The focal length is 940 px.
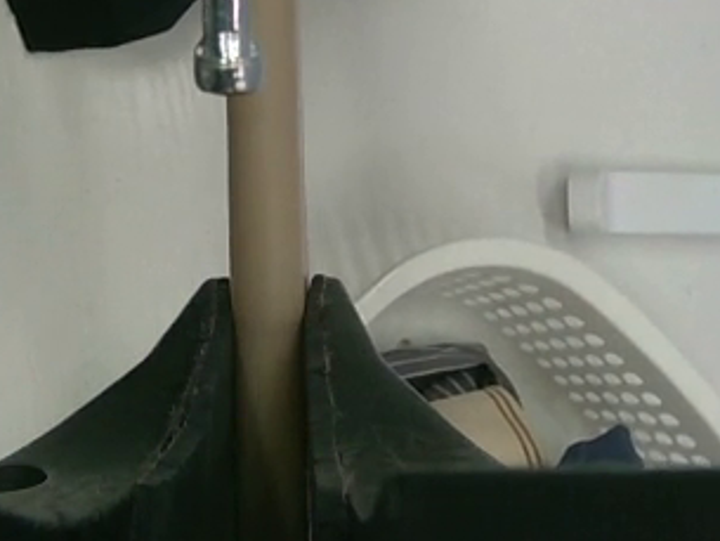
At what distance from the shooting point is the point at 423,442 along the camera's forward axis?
0.275 ft

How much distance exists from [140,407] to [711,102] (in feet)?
1.441

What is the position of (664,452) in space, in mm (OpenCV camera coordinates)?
(127, 75, 405)

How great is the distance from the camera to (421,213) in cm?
42.6

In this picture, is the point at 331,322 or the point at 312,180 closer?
the point at 331,322

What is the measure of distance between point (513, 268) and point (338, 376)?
0.831 ft

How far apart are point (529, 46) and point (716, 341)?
0.173 m

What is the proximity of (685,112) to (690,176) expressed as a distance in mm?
40

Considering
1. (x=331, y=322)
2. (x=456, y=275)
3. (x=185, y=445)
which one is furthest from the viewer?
(x=456, y=275)

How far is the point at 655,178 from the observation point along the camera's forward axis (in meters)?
0.440

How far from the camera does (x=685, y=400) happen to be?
369 millimetres

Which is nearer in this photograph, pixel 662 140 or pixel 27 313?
pixel 27 313

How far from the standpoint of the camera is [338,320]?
0.121 m

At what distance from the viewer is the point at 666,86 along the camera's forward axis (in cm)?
46.4

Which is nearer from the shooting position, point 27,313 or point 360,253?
point 27,313

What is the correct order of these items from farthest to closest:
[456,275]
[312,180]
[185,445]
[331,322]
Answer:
[312,180] > [456,275] > [331,322] > [185,445]

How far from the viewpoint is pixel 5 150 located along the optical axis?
1.218 ft

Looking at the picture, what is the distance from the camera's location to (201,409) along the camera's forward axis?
0.093 metres

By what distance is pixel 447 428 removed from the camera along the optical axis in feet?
0.285

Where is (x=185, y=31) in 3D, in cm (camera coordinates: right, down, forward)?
(-7.5, -10.3, 39.2)

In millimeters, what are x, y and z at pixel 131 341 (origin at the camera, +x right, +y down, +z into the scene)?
(-95, 29, 388)

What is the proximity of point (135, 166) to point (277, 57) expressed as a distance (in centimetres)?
27.5

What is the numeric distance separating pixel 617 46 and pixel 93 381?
0.955 ft
